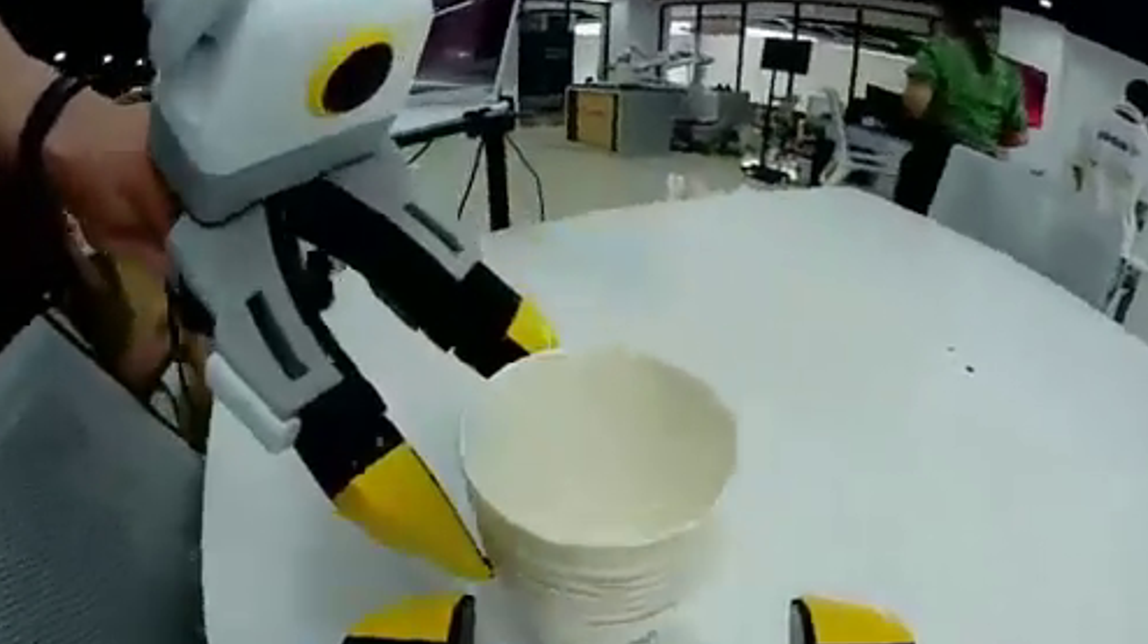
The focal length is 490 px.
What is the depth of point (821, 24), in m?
3.662
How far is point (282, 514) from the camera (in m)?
0.217
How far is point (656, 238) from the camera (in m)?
0.585
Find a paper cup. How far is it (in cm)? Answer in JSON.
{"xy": [596, 454], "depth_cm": 15.0}
